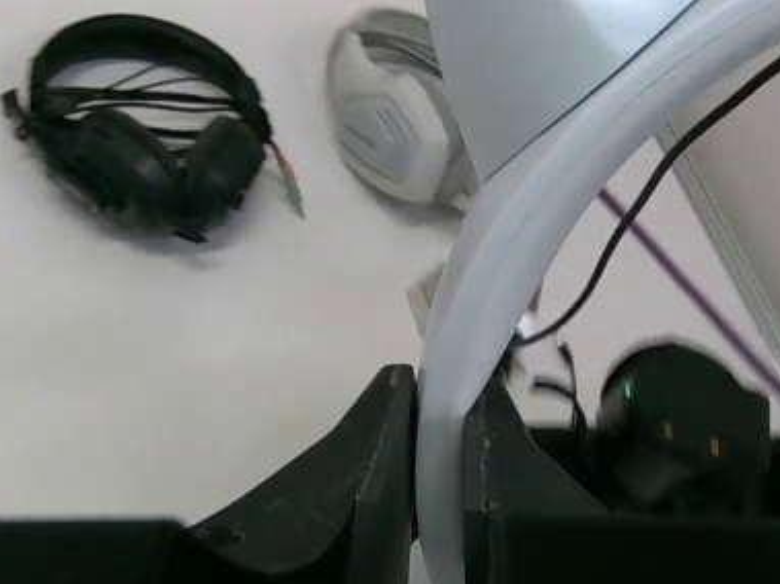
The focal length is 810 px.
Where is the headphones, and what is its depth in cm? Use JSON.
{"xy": [161, 179], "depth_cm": 50.4}
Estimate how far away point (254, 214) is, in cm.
60.4
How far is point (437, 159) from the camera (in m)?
0.62
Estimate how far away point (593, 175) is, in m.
0.12
